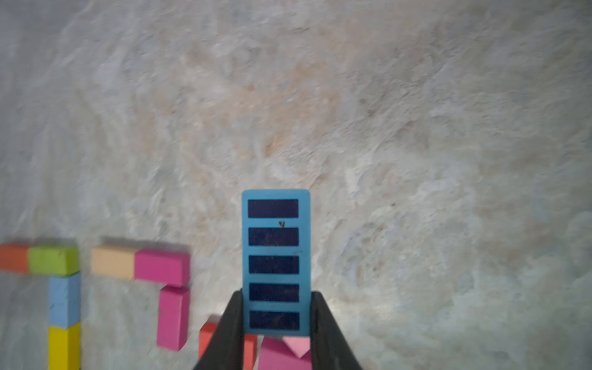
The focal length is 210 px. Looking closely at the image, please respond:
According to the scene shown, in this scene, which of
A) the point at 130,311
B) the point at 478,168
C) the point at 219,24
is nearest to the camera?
the point at 478,168

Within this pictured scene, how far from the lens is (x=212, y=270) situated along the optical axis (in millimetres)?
235

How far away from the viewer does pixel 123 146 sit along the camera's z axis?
0.25 meters

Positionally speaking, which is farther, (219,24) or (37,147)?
(37,147)

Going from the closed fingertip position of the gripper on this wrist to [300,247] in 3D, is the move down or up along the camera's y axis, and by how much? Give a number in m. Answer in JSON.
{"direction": "up", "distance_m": 0.027}

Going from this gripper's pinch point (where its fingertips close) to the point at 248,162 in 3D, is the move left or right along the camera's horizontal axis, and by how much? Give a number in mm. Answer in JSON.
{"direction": "left", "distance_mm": 38}

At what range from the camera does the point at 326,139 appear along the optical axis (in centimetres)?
20.9

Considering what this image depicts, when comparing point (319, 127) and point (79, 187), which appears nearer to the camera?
point (319, 127)

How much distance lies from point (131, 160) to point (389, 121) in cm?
29.1

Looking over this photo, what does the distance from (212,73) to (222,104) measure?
0.04m

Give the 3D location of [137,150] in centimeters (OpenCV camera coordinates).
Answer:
(-17.4, -3.9, 24.8)

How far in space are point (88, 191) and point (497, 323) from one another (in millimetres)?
461

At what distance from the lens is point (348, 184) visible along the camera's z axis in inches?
8.13

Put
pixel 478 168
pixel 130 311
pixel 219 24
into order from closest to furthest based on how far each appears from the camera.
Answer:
1. pixel 478 168
2. pixel 219 24
3. pixel 130 311

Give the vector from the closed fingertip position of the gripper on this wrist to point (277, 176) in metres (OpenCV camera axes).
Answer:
(-0.007, -0.059, 0.124)

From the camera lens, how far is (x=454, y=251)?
0.628ft

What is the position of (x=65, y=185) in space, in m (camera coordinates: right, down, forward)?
(-0.283, 0.000, 0.269)

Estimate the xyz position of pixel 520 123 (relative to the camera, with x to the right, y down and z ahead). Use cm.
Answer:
(20.6, -5.0, 18.0)

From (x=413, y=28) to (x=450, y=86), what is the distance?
0.06 m

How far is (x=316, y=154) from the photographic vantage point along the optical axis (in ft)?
0.69

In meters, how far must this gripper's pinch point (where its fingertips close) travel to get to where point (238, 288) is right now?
0.15

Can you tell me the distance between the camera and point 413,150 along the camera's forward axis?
0.20 metres

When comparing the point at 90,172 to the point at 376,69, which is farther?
the point at 90,172

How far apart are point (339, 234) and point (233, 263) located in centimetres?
11.9

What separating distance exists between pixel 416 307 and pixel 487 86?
0.653ft

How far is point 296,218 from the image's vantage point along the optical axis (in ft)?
0.28

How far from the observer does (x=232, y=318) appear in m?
0.07
